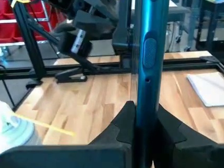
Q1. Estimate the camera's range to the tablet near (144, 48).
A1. It's about 64 mm away.

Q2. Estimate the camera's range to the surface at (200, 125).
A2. It's about 443 mm away.

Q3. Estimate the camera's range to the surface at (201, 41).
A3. It's about 2718 mm away.

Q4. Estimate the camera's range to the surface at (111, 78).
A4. It's about 702 mm away.

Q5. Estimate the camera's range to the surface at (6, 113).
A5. It's about 243 mm away.

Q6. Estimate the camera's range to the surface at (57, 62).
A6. It's about 868 mm away.

